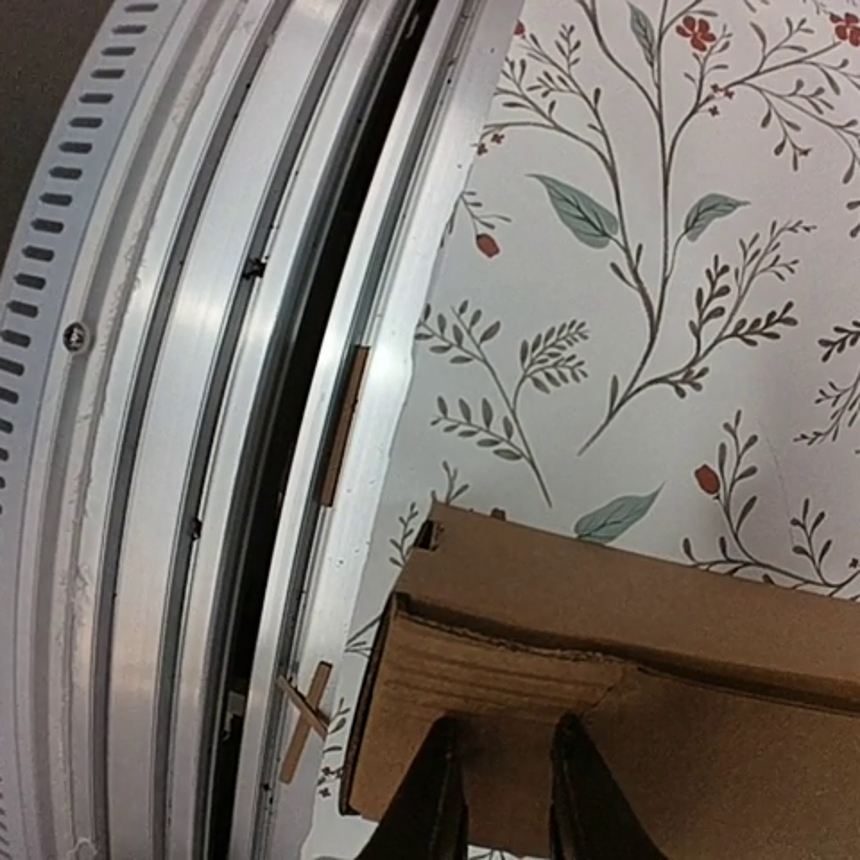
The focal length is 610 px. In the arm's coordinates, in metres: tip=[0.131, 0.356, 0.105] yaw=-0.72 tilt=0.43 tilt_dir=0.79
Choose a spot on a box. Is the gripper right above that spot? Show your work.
Box: at (767, 721)
Going straight down, the gripper lands at: (504, 742)
Offset right in the picture ≈ 0.047 m
Offset up in the picture ≈ -0.001 m
Picture right, in the arm's axes = (cos(yaw), sin(yaw)) = (cos(-0.72), sin(-0.72)) = (0.752, -0.659)
Picture up, in the arm's axes = (-sin(yaw), cos(yaw)) = (0.659, 0.752)
Move = offset right × picture right + offset up × picture up = 0.047 × (0.752, -0.659) + (-0.001) × (0.659, 0.752) = (0.035, -0.032) m
Goal = tip + move = (0.131, 0.356) + (0.035, -0.032) = (0.166, 0.324) m
Length of the move = √(0.035² + (-0.032)²) = 0.047 m
Lined up (within 0.02 m)? 0.047 ≥ 0.02, so no
